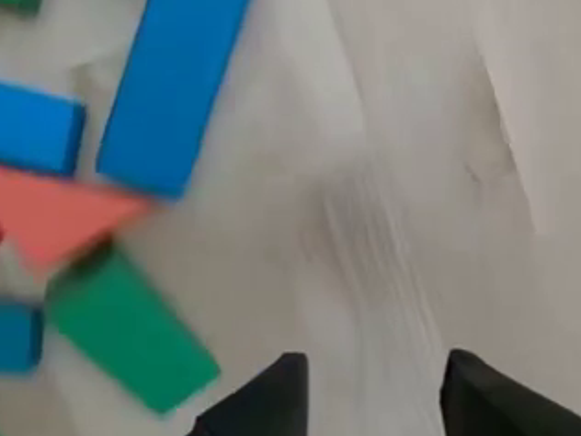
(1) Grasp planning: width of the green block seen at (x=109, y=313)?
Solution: 31 millimetres
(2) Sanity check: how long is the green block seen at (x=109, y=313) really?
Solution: 61 millimetres
